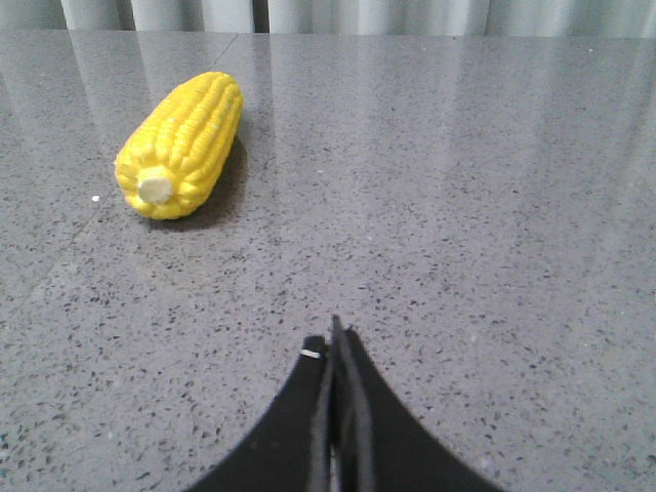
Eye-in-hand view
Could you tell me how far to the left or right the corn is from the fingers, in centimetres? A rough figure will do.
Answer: Estimate: 8 centimeters left.
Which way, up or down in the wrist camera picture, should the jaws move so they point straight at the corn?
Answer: It has to go up to point at the corn.
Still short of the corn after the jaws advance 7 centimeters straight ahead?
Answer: Yep.
